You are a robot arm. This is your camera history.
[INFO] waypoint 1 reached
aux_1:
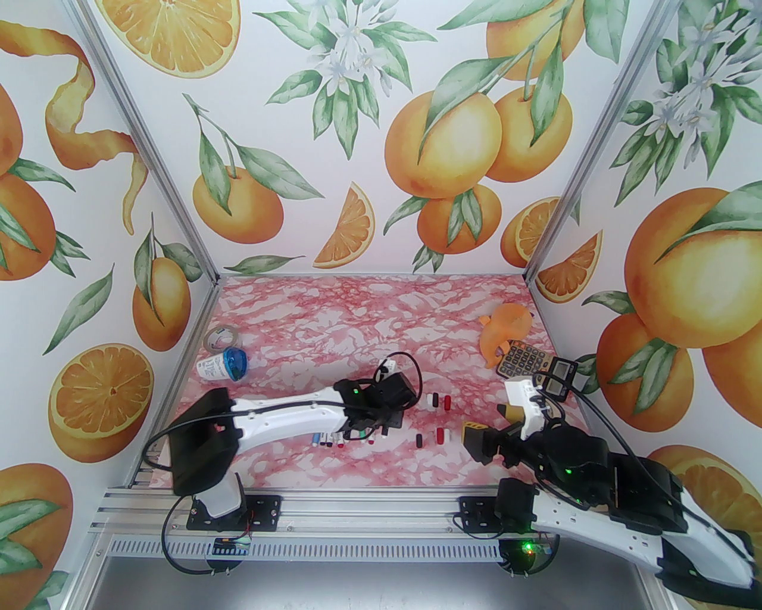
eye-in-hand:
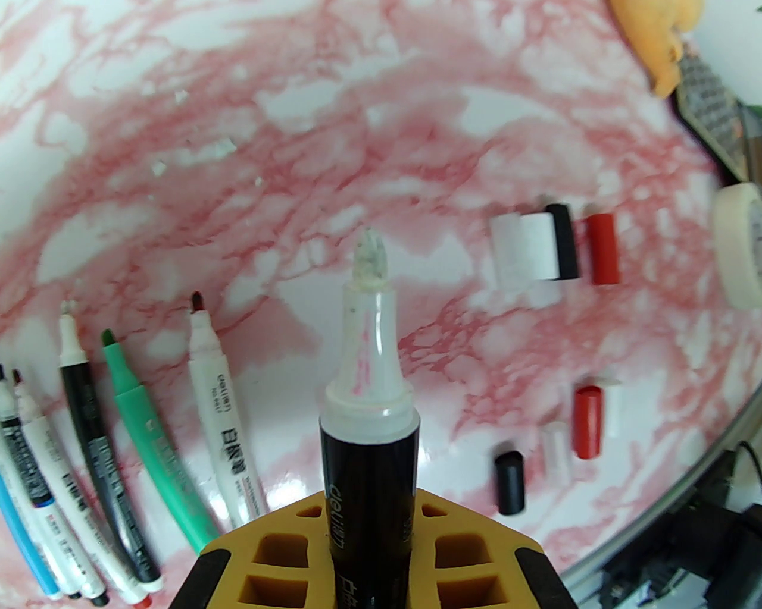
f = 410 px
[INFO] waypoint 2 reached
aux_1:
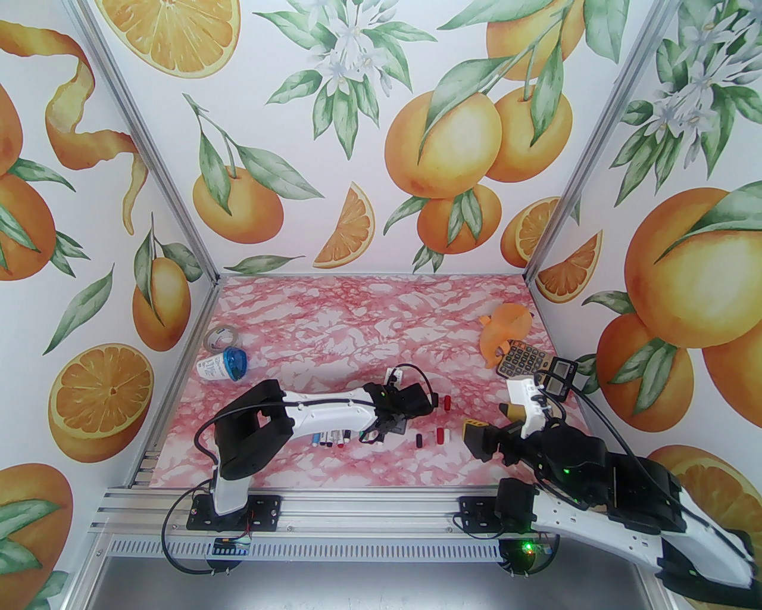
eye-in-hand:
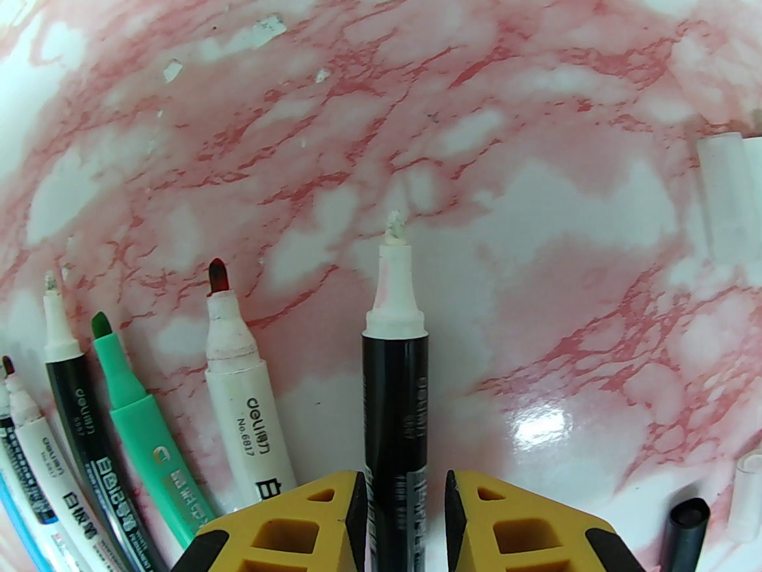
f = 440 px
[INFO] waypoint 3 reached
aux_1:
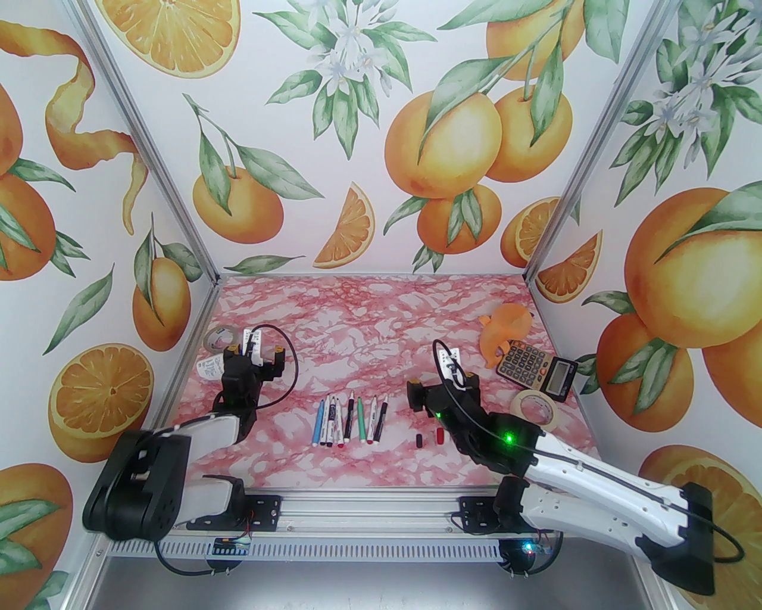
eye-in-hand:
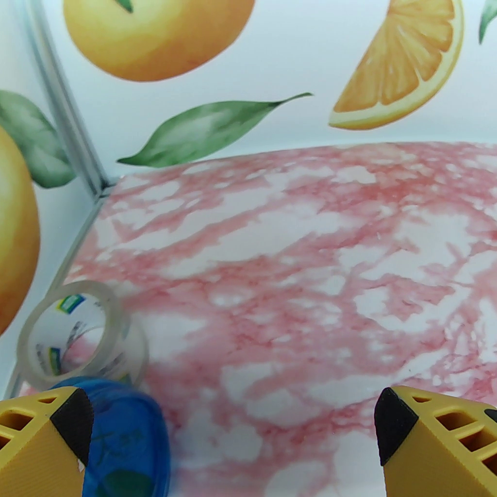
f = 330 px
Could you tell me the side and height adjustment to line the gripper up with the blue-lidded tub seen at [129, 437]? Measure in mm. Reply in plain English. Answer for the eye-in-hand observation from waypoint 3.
Correction is 52 mm to the left and 83 mm down.
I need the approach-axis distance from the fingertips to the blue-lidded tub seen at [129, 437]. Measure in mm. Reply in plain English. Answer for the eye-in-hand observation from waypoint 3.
About 31 mm.
